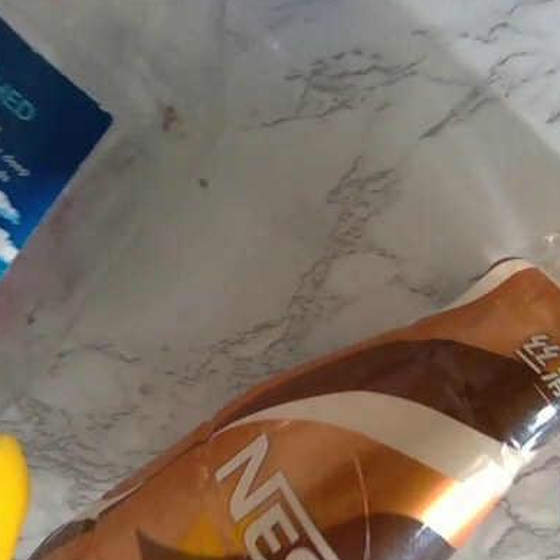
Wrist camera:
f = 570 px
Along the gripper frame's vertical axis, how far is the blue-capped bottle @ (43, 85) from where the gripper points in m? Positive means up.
0.057
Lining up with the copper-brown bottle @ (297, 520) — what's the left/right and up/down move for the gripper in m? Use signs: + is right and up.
(0.000, -0.004)
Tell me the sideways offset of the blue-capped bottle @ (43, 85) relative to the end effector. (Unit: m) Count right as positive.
-0.042
